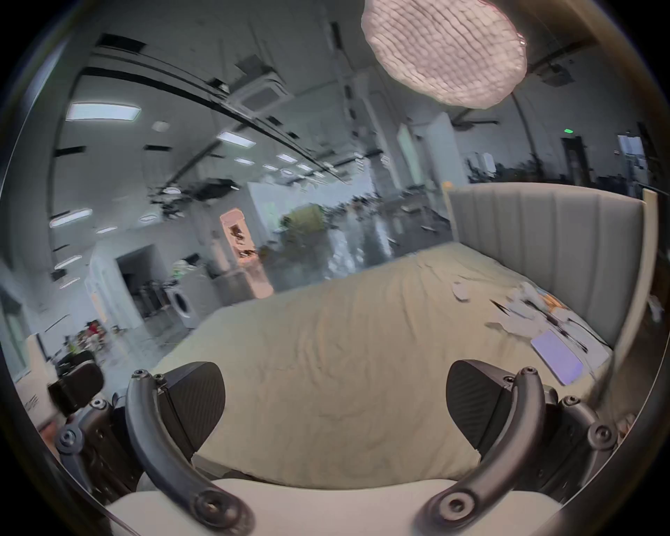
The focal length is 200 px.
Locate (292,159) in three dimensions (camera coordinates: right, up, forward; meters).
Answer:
(-1.640, 4.188, 6.774)

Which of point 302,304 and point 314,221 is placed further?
point 314,221

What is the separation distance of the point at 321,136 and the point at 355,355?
7.993 meters

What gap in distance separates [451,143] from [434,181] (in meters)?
1.329

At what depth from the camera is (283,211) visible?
7.207m

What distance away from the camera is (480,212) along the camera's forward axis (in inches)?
29.30

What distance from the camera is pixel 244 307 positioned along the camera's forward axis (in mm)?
1346

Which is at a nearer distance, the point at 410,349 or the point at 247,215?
the point at 410,349

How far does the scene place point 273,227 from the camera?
7.079m

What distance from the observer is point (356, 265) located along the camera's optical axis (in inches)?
119.00

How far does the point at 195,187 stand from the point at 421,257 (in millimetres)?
7552

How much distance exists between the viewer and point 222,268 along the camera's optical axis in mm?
7135

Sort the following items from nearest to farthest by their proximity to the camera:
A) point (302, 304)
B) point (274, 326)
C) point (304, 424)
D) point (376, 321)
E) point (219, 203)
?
point (304, 424), point (376, 321), point (274, 326), point (302, 304), point (219, 203)

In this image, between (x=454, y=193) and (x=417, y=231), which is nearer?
(x=454, y=193)

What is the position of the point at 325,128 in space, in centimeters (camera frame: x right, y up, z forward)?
(-37.8, 532.0, 636.4)

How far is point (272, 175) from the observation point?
6961mm

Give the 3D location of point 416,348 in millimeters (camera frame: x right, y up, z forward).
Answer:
(235, -233, 513)

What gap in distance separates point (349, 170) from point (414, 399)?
7.484 metres

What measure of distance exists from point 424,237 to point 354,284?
2.502 meters

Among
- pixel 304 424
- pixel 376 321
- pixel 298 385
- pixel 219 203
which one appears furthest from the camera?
pixel 219 203

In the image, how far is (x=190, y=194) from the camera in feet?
18.473

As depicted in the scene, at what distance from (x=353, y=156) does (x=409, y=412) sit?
301.30 inches

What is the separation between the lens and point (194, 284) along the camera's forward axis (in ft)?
8.114
